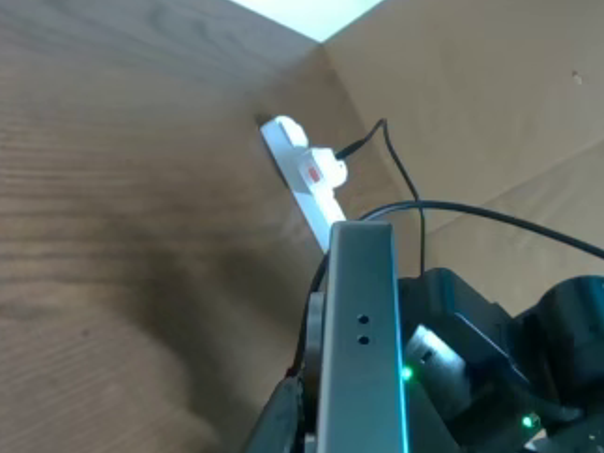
Q1. how much further back is the spot at pixel <571, 131> compared to the spot at pixel <281, 100>
Report lengths in cm.
A1. 12.7 cm.

Q2. does the camera sit more than 200 cm from the spot at pixel <421, 43>
Return a boolean.
A2. False

Q3. how far is it the spot at pixel <571, 131> to the spot at pixel <524, 371>
Report lengths in cm.
A3. 79.1 cm.

Q4. What's the depth of the spot at pixel <427, 176> in this frame? Report lengths in cm.
A4. 109.0 cm.

Q5. Does the spot at pixel <524, 371> lie beyond 54 cm of the camera? Return a boolean.
A5. False

Q6. Could you check if the spot at pixel <47, 58> is closer to the camera than 30 cm? Return a boolean.
A6. False

Q7. How far does the spot at pixel <202, 405> lie from the point of view of this shot? Report lengths in cm.
A7. 43.3 cm.

Q8. Compute the norm of the vector from the spot at pixel <427, 176> to the spot at pixel <421, 43>. Report lengths in cm.
A8. 24.3 cm.

